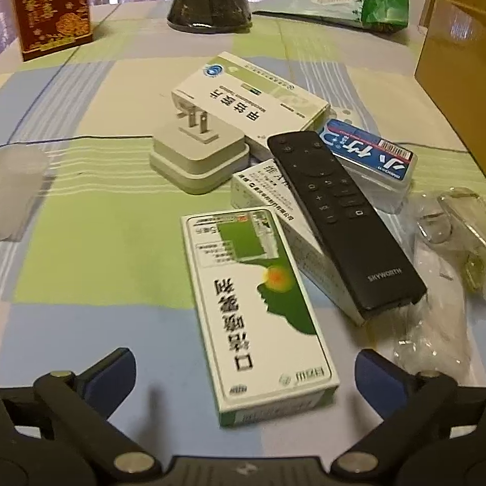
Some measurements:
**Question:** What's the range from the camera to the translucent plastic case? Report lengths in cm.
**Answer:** 22.9 cm from the camera.

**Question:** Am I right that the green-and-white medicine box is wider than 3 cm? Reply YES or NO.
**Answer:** YES.

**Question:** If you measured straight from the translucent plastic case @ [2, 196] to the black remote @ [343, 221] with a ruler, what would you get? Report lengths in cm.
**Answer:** About 22.9 cm.

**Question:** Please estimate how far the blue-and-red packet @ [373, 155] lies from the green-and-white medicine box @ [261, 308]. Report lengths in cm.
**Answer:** It comes to 15.9 cm.

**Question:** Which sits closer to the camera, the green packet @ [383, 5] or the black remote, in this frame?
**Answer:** I'd say the black remote.

